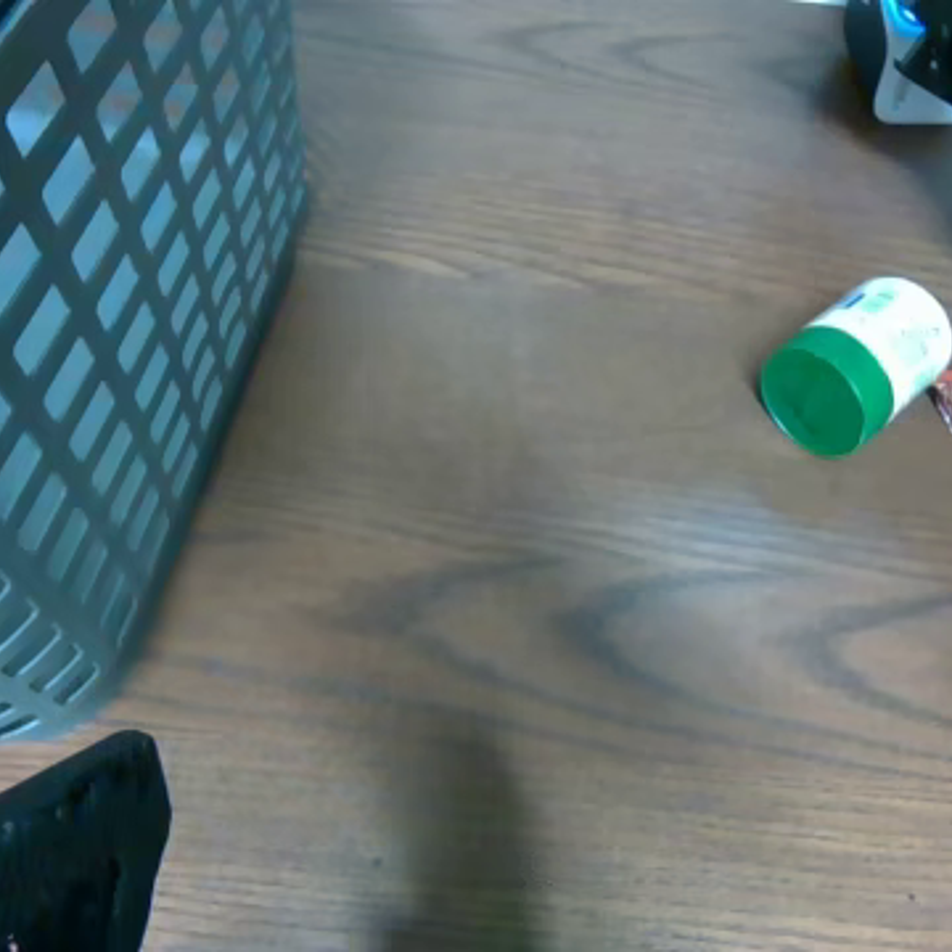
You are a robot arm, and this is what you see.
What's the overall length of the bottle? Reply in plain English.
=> close to 100 millimeters
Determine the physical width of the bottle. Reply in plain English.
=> The bottle: about 62 millimeters.
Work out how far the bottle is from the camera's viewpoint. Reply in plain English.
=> The bottle sits about 421 millimeters away.
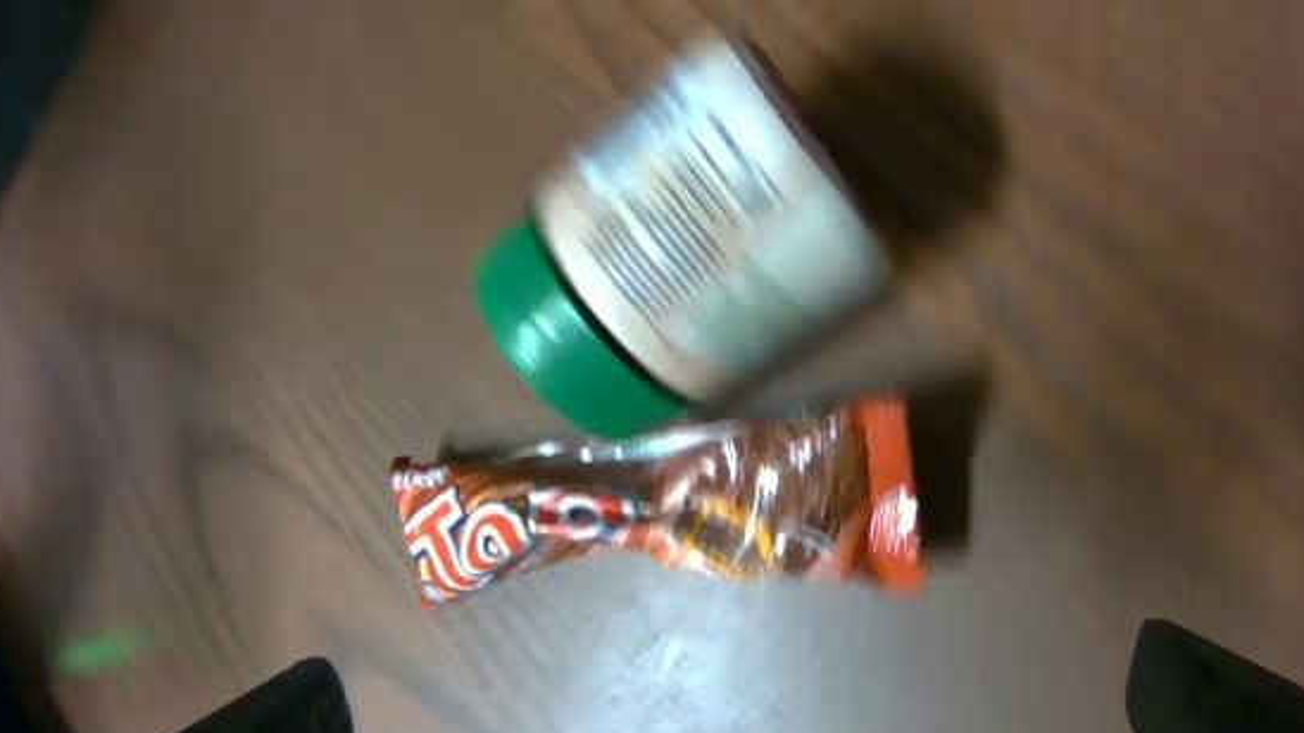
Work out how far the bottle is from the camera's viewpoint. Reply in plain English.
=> The bottle sits about 159 millimeters away.
